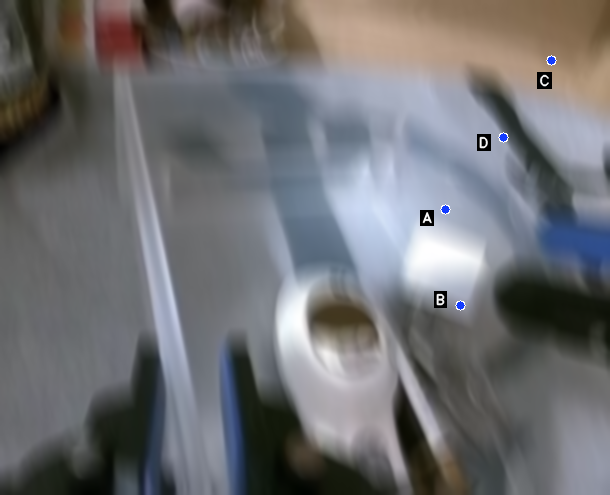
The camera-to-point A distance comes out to 24.4 cm.
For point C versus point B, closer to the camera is point B.
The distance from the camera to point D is 38.7 cm.
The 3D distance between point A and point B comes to 6.4 cm.
